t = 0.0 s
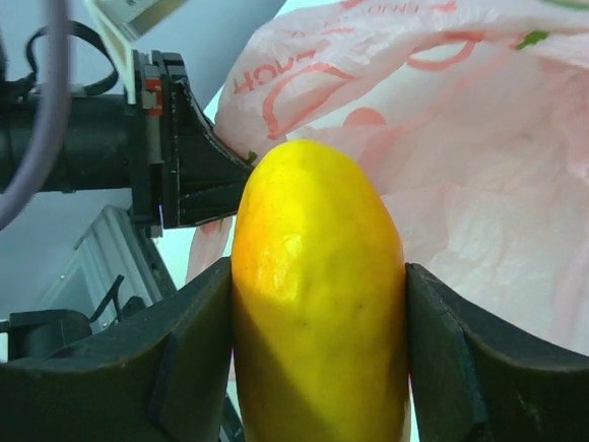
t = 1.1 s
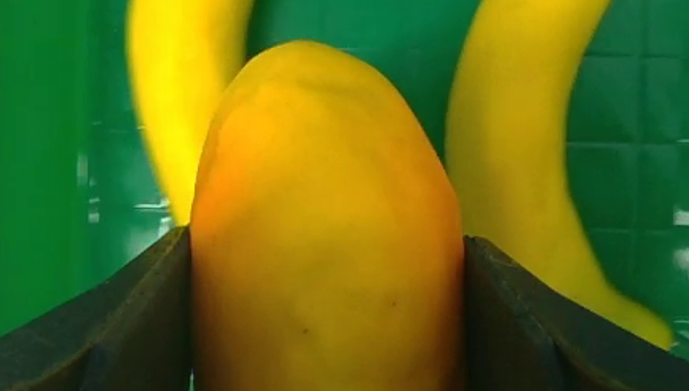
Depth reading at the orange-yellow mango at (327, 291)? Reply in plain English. As far as I can tell, the orange-yellow mango at (327, 291) is 108mm from the camera.
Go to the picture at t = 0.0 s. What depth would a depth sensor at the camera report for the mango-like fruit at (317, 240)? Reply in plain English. From where the picture was taken, the mango-like fruit at (317, 240) is about 115mm away.
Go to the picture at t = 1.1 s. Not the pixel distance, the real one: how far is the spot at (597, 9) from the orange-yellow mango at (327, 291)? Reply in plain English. The Euclidean distance from the spot at (597, 9) to the orange-yellow mango at (327, 291) measures 133mm.
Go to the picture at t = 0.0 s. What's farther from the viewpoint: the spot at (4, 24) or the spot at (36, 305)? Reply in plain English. Between the spot at (4, 24) and the spot at (36, 305), the greater distance from the camera belongs to the spot at (36, 305).
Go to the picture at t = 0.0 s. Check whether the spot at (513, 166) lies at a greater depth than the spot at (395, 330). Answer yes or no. yes
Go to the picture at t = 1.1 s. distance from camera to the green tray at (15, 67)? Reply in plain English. Measured from the camera, the green tray at (15, 67) is 193mm away.
